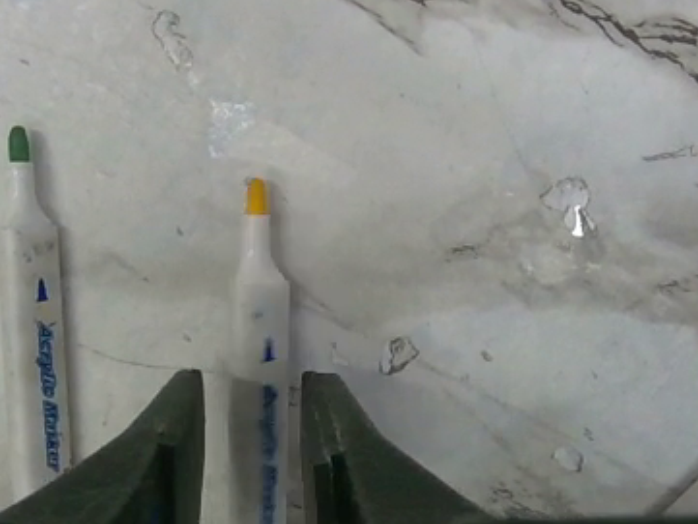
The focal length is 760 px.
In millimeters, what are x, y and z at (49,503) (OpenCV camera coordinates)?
(-33, 27, 80)

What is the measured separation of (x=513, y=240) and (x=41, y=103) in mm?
101

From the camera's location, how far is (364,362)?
6.29 inches

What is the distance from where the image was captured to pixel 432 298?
0.517 feet

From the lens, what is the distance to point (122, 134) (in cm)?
15.6

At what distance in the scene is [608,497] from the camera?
0.530ft

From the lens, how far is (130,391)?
163 millimetres

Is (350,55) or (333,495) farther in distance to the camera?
(350,55)

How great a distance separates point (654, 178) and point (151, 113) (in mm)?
101

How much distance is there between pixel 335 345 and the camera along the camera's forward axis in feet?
0.52

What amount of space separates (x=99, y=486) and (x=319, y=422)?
0.04m

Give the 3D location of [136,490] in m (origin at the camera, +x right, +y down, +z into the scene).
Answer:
(-0.024, 0.026, 0.084)

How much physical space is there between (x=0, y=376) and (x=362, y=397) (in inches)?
3.18

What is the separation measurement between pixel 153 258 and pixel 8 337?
35mm

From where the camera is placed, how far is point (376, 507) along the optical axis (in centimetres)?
8.1

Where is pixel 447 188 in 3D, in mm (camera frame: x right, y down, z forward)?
(19, -15, 155)

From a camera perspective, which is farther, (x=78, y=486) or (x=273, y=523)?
(x=273, y=523)

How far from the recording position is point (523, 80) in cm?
15.2

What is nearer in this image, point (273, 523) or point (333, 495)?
point (333, 495)

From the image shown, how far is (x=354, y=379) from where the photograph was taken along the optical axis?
16.0 cm
